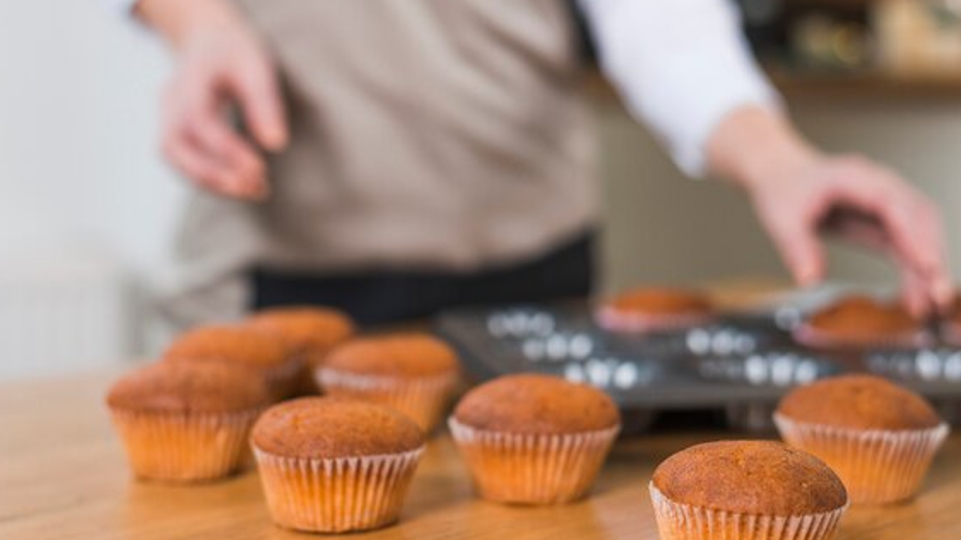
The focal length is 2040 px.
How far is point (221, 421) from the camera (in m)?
0.859
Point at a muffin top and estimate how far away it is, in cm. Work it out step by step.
Position in the image: (751, 479)
Edge pixels: (654, 472), (845, 489)
Apparent size = √((845 - 654)² + (489 - 472)²) = 192 px
Real size ≈ 7.0 cm
Depth = focal length × real size / apparent size = 2040 × 7.0 / 192 = 74.4 cm
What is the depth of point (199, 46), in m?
1.087
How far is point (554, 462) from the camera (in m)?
0.825
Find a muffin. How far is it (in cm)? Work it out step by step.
Position in the image: (746, 518)
Edge pixels: (654, 510), (837, 523)
Apparent size = √((837 - 654)² + (523 - 510)²) = 183 px
Real size ≈ 6.6 cm
Depth = focal length × real size / apparent size = 2040 × 6.6 / 183 = 73.6 cm
